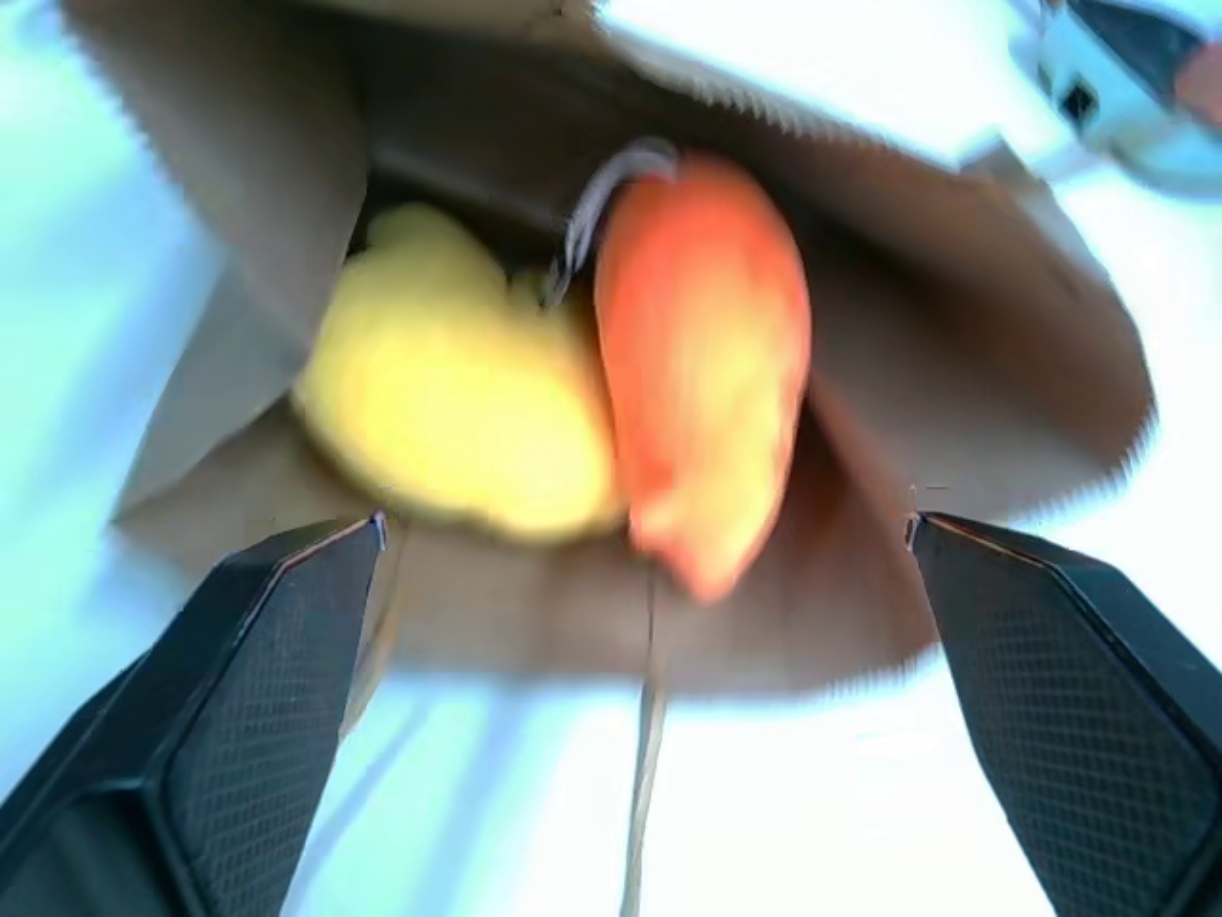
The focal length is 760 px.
Query: So how long's the orange toy at (707, 363) (metres)?
Result: 0.099 meters
Query: How about the orange toy at (707, 363), does it exceed 0.07 meters across? (Y/N)
Result: N
Query: Camera-to-yellow toy at (449, 409) range (metres)?
Result: 0.165 meters
Query: Tell me how far it is between the yellow toy at (449, 409) and the orange toy at (707, 363). Answer in metres.
Result: 0.057 meters
